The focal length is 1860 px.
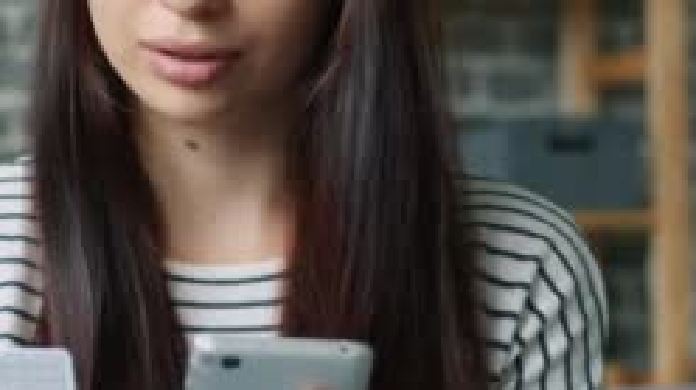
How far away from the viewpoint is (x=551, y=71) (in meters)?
3.93

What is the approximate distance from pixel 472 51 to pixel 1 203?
8.48 feet

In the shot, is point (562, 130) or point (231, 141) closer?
point (231, 141)

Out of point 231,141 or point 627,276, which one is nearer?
point 231,141

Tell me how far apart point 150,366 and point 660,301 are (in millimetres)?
2524

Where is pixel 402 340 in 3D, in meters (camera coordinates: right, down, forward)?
(0.04, 0.10, 1.29)

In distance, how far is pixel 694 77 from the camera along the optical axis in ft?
13.3

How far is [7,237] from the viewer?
1313 mm

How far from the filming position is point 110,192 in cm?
131

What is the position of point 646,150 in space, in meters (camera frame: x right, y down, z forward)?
(0.59, -0.09, 3.76)

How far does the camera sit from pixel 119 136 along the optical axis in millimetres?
1340

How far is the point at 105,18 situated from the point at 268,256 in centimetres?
23

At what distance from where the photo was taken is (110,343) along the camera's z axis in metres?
1.27

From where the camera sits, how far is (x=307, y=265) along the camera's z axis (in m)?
1.30

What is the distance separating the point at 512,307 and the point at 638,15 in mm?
2740

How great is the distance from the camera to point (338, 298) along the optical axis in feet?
4.24

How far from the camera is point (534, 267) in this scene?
4.40 feet

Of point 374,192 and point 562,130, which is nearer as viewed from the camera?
point 374,192

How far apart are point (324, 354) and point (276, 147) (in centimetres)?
36

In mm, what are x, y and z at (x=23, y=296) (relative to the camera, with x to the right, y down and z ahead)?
(-226, 71, 1292)

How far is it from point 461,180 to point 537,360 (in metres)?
0.15
